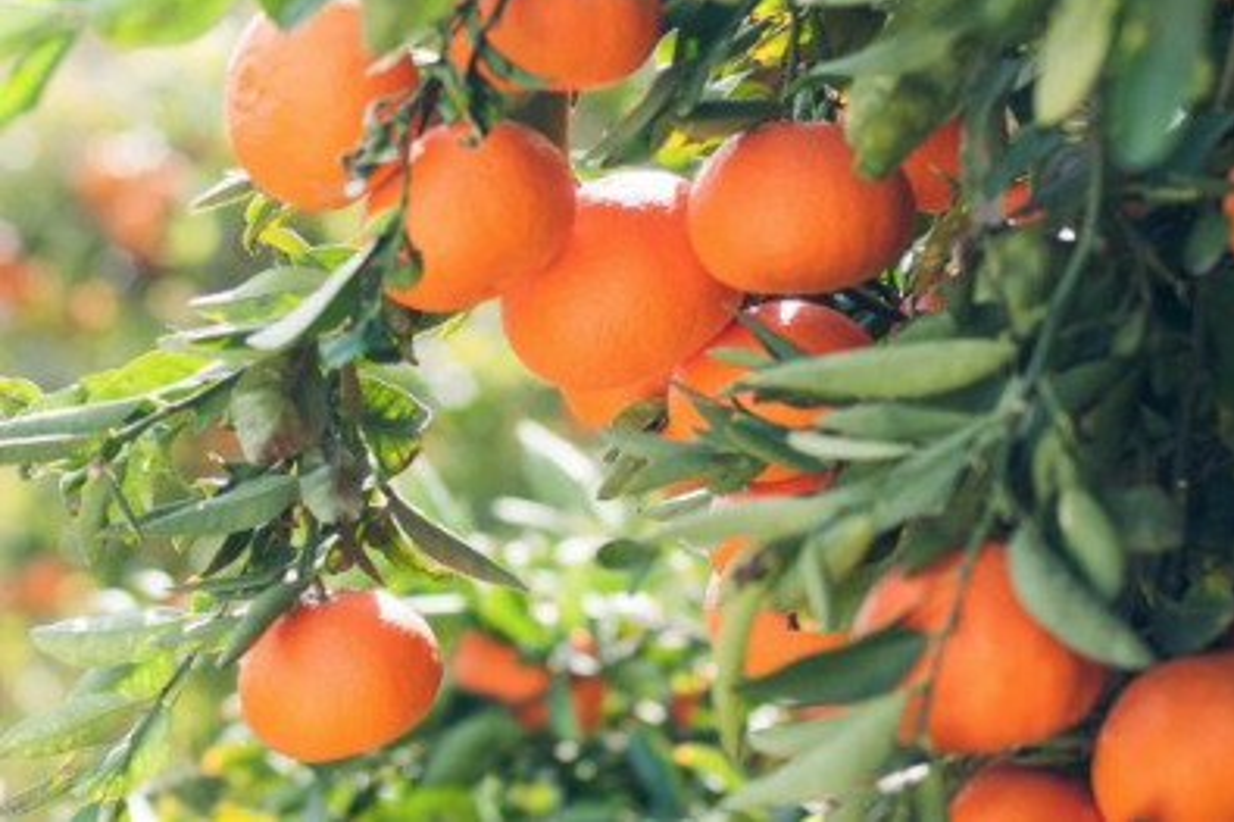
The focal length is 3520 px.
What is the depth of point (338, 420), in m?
1.10
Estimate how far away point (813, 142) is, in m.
1.04
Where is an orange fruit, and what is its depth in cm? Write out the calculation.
Position in the image: (982, 657)
Opposite edges: (888, 573), (1063, 729)
Size in pixels = sqrt((1063 - 888)^2 + (729 - 573)^2) = 234 px
Actual size ≈ 6.0 cm
Distance = focal length * actual size / size in pixels = 3520 * 6.0 / 234 = 90.3 cm
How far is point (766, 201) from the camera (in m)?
1.03
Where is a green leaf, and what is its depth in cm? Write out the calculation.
Position in the image: (885, 370)
Opposite edges: (738, 385), (1013, 357)
Size in pixels = sqrt((1013 - 738)^2 + (385 - 357)^2) = 276 px
Actual size ≈ 7.2 cm
Distance = focal length * actual size / size in pixels = 3520 * 7.2 / 276 = 91.8 cm
